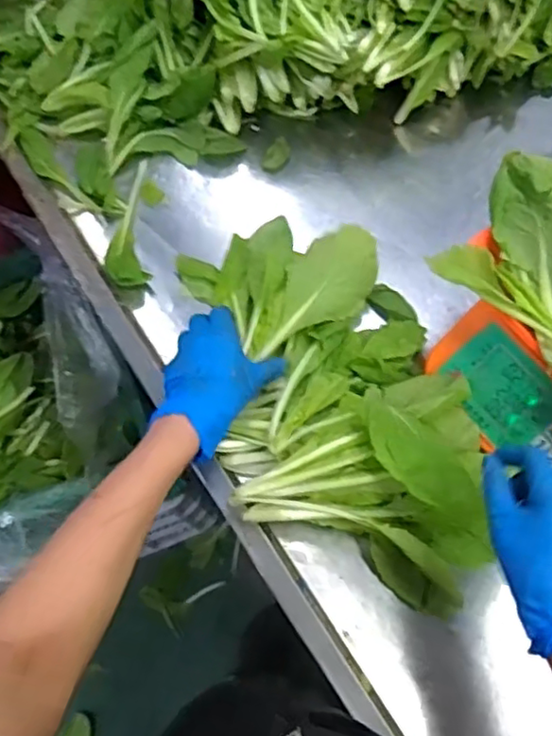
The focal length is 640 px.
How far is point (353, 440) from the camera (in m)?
0.532
